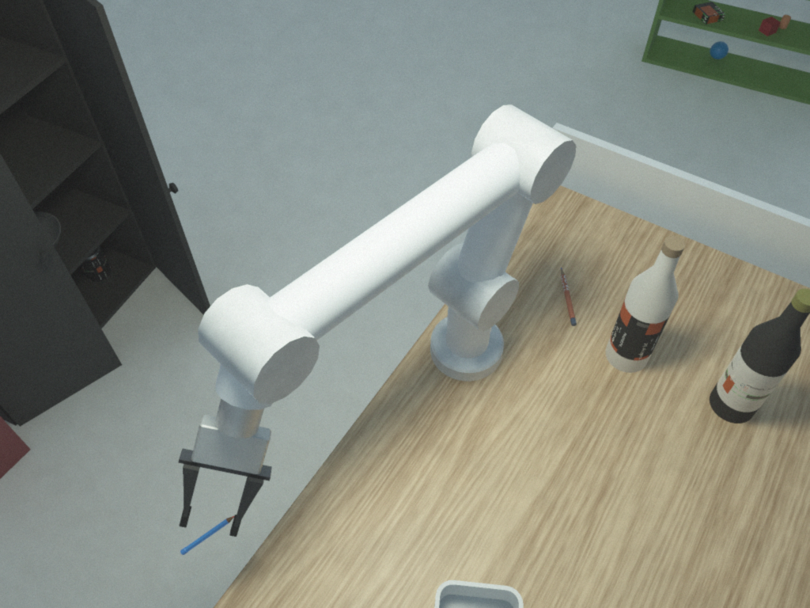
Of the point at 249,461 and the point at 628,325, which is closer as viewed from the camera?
the point at 249,461

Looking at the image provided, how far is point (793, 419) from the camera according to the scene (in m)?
1.245

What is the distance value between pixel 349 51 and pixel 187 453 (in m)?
2.338

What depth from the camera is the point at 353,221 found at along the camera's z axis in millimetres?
2384

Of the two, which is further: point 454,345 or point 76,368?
point 76,368

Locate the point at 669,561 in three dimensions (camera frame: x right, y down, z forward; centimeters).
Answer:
(39.8, 38.7, 110.2)

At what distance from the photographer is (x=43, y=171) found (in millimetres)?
1796

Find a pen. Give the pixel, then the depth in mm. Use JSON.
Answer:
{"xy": [568, 298], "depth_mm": 1390}

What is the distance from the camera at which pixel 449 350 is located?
1.291 metres

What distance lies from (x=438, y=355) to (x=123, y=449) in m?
1.040

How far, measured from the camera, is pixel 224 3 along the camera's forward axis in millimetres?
3166

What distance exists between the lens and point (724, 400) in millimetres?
1216

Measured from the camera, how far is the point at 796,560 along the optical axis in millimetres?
1102

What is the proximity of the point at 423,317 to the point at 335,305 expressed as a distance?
1274 mm

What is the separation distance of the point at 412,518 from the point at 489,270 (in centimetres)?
40.4

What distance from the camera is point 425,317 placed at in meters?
2.150

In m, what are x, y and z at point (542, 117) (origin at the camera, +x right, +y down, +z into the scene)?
(0.505, -0.685, 2.697)

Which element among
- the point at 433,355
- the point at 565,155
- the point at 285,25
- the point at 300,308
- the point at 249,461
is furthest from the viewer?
the point at 285,25
